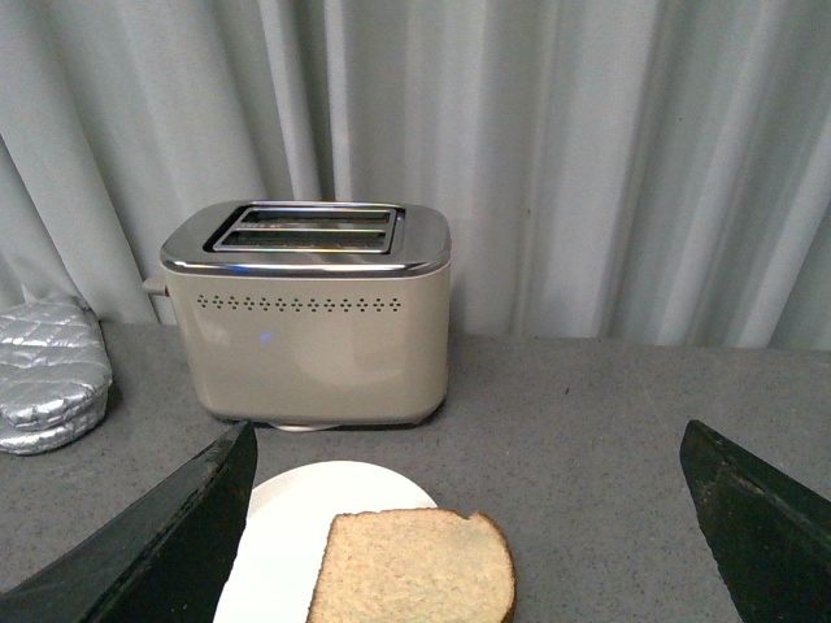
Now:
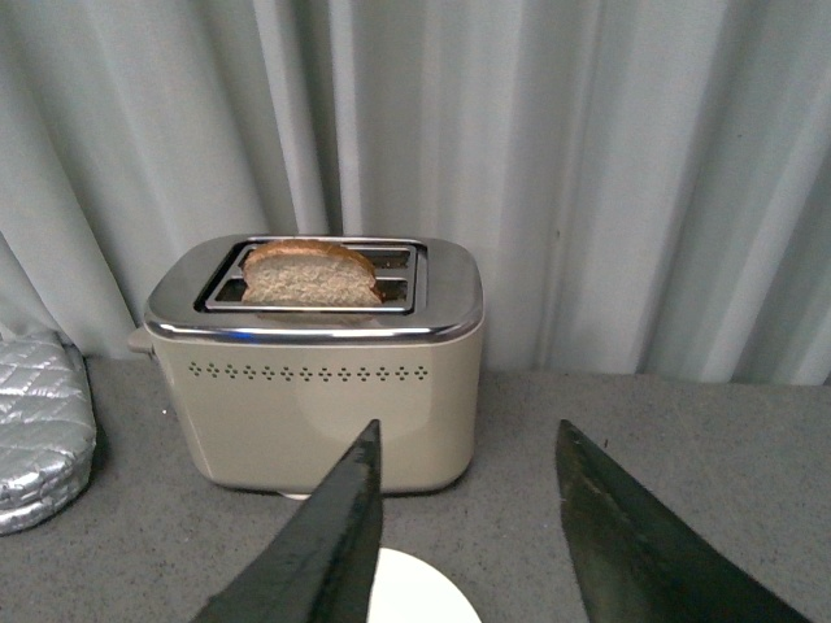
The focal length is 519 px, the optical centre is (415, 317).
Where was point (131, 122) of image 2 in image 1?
[151, 102]
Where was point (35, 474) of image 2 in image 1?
[60, 401]
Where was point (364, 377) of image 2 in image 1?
[346, 307]
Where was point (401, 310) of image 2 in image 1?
[379, 252]
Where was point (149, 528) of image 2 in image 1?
[158, 451]
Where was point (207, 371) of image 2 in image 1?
[212, 303]
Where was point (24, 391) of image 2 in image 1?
[47, 342]
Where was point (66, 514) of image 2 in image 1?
[85, 441]
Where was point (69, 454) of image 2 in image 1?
[89, 387]
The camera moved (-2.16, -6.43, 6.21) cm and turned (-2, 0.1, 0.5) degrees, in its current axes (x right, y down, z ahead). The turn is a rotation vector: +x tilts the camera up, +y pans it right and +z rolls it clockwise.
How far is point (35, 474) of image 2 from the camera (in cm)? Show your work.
Same point in image 1: (60, 401)
Lens distortion: small
Corrected for the turn = (60, 401) rotated by (2, -0.1, -0.5) degrees = (61, 386)
Parallax in y = 386 − 474 = -88 px
Pixels from centre = 386 − 317 = 69 px
Depth = (focal length × move down − pixels from centre × move ahead) ÷ parallax = (519 × (-6.43) − 69 × 6.21) ÷ (-88) = (-3337.17 − 428.49) ÷ (-88) = -3765.66 ÷ (-88) = 42.8 cm
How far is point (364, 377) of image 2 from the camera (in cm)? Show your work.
Same point in image 1: (346, 307)
Lens distortion: small
Corrected for the turn = (346, 307) rotated by (2, -0.1, -0.5) degrees = (345, 289)
Parallax in y = 289 − 377 = -88 px
Pixels from centre = 289 − 317 = -28 px
Depth = (focal length × move down − pixels from centre × move ahead) ÷ parallax = (519 × (-6.43) − (-28) × 6.21) ÷ (-88) = (-3337.17 − (-173.88)) ÷ (-88) = -3163.29 ÷ (-88) = 35.9 cm
